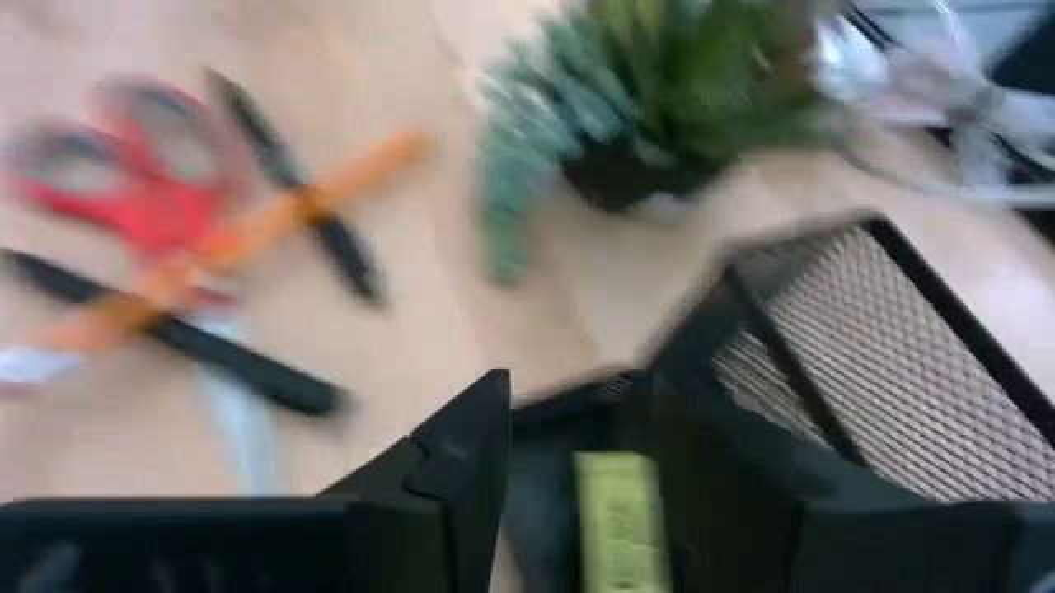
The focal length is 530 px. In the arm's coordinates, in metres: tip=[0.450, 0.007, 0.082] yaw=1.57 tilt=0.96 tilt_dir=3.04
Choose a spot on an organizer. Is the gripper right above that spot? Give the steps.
Organizer: at (889, 363)
Spot straight below the gripper: (527, 485)
Offset right in the image ~ 0.083 m
Offset up in the image ~ 0.016 m
Image right, in the arm's axes = (cos(yaw), sin(yaw)) = (cos(1.57), sin(1.57)) = (0.001, 1.000)
Image up, in the arm's axes = (-sin(yaw), cos(yaw)) = (-1.000, 0.001)
Move = offset right * image right + offset up * image up = 0.083 * (0.001, 1.000) + 0.016 * (-1.000, 0.001) = (-0.016, 0.083) m
Target = tip + move = (0.450, 0.007) + (-0.016, 0.083) = (0.434, 0.090) m
Length of the move = sqrt((-0.016)**2 + 0.083**2) = 0.085 m
Lined up (within 0.02 m)? 0.085 >= 0.02, so no
